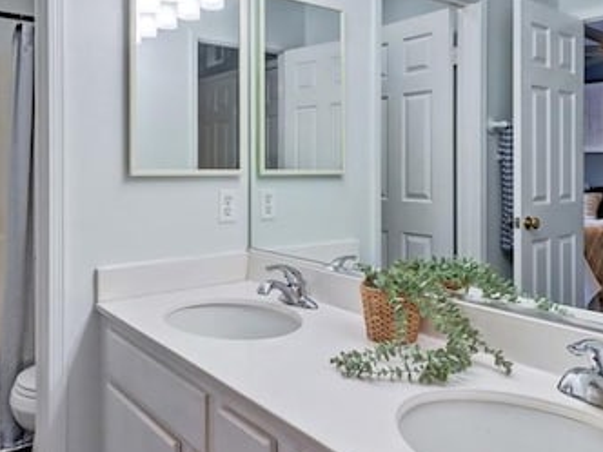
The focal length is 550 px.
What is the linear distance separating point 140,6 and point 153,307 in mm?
903

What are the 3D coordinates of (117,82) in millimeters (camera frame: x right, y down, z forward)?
(-554, -431, 1580)

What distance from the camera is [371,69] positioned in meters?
1.66

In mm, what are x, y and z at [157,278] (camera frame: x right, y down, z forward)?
(-452, 159, 1712)

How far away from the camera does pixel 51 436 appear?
1.57m

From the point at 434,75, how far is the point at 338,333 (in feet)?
2.42

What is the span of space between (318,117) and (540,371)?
102 centimetres

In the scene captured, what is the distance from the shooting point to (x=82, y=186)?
1.54 meters

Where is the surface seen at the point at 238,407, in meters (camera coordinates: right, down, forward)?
(-0.12, 0.33, 1.07)

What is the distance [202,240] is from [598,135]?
46.4 inches

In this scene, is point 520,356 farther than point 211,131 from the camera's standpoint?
No

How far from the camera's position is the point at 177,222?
1765 mm

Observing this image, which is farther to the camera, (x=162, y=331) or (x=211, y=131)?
(x=211, y=131)

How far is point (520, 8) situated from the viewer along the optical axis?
4.16 feet

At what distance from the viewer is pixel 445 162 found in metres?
1.50

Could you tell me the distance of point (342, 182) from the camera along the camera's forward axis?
1.78m

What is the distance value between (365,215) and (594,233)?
655 mm

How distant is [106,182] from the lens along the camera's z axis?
5.22 ft

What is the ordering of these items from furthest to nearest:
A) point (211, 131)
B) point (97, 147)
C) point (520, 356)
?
1. point (211, 131)
2. point (97, 147)
3. point (520, 356)

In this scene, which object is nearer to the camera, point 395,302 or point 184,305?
point 395,302

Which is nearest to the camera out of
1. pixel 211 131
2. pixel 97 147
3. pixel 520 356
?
pixel 520 356

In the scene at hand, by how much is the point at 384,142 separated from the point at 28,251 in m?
1.53

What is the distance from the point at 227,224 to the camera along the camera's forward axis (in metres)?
1.90
